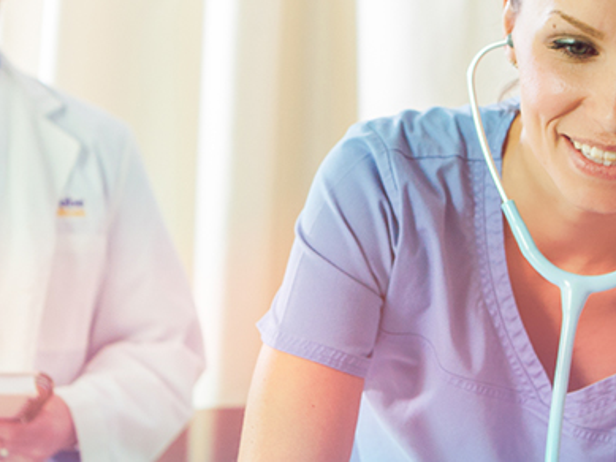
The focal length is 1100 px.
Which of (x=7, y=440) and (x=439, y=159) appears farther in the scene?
(x=7, y=440)

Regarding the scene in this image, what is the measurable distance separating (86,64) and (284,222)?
1.17 feet

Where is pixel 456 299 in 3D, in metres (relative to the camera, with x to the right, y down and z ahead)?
(0.13, 0.06, 0.99)

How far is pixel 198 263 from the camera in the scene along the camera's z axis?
63.5 inches

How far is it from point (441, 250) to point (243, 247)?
678 millimetres

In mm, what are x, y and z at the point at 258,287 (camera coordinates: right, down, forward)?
(-71, 82, 1624)

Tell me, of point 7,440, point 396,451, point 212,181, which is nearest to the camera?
point 396,451

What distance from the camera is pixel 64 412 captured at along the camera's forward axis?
1.29 meters

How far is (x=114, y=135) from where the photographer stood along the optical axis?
1447mm

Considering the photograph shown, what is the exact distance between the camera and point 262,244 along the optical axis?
1616 millimetres

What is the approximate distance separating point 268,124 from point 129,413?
48 centimetres

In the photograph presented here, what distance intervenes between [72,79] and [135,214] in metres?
0.25

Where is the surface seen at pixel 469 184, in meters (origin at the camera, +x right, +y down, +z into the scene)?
(0.15, -0.04, 1.01)

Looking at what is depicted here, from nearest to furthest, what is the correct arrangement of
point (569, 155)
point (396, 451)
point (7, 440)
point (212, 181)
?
point (569, 155), point (396, 451), point (7, 440), point (212, 181)

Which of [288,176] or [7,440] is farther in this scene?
[288,176]

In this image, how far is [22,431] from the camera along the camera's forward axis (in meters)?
1.26

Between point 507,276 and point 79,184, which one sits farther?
point 79,184

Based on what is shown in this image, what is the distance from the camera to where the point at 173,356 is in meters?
1.39

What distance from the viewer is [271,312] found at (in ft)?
3.02

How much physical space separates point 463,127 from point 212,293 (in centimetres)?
65

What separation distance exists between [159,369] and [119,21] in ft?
1.68

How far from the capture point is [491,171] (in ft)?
2.98

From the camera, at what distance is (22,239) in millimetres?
1300
